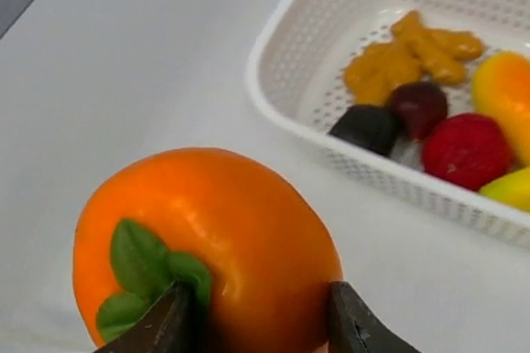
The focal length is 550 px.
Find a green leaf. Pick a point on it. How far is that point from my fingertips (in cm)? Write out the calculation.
Where the fingertips would meet: pixel (264, 296), depth: about 14.9 cm
Green leaf: pixel (190, 270), depth: about 13.5 cm
Ahead = object depth - fingertip depth = 13.5 - 14.9 = -1.4 cm
Right of the fingertips: about -1.8 cm
Down from the fingertips: about -0.8 cm
Total distance = sqrt(ahead^2 + right^2 + down^2) = sqrt((-1.4)^2 + (-1.8)^2 + (-0.8)^2) = 2.4 cm
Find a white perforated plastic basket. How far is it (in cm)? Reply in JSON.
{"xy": [293, 20], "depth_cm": 49.5}
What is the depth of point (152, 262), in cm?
13.9
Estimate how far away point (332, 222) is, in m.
0.478
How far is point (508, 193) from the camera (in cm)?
38.9
